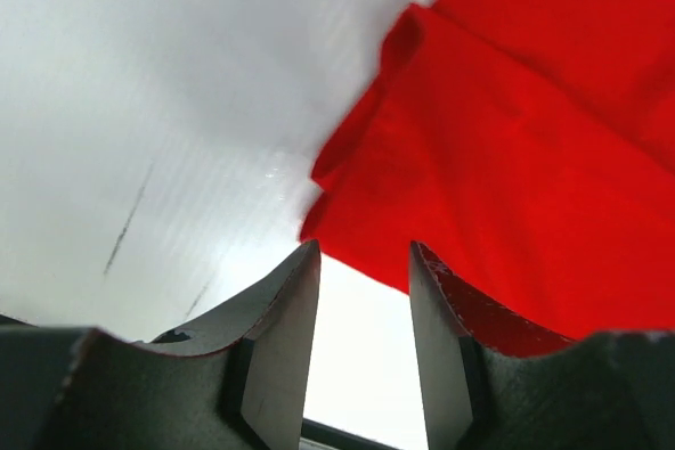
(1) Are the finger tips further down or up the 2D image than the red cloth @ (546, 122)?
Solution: down
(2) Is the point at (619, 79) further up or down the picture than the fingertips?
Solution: up
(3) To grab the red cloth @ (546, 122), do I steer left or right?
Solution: right
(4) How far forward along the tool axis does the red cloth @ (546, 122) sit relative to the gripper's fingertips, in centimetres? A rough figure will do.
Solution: approx. 6 centimeters
